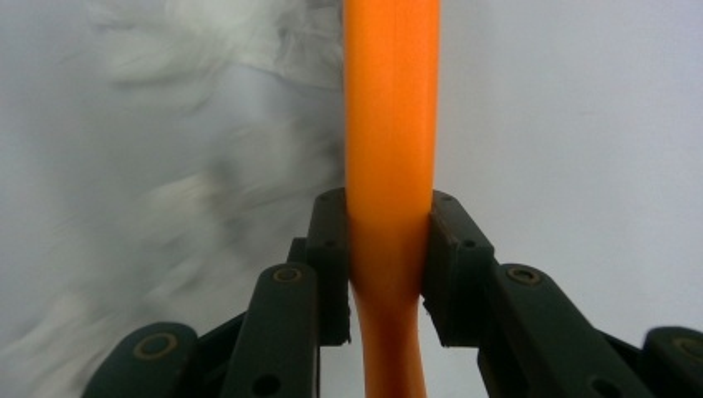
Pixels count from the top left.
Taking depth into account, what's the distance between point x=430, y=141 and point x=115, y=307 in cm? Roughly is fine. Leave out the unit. 14
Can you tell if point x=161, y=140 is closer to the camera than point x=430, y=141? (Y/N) N
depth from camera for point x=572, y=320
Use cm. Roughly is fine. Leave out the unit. 6
